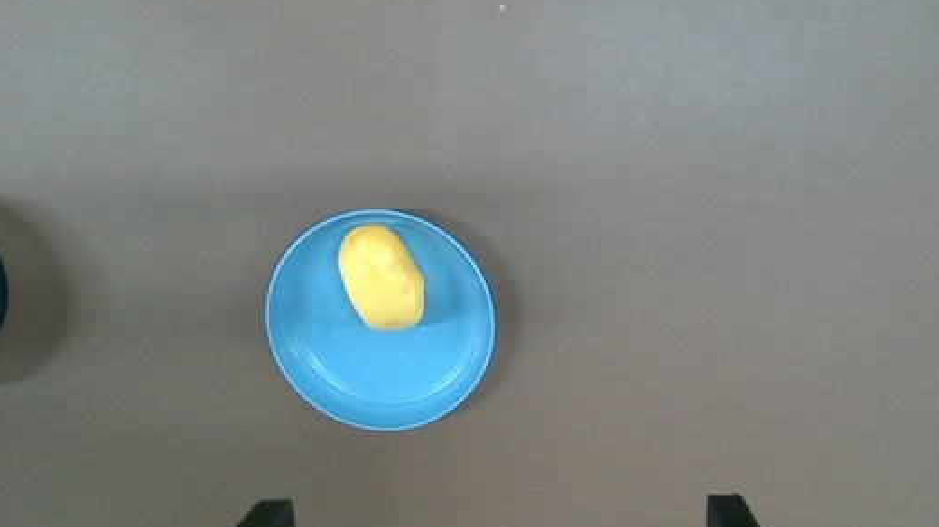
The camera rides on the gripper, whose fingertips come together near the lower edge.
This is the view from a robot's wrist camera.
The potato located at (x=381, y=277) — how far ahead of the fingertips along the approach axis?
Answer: 39.9 centimetres.
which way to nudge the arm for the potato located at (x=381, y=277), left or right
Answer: Left.
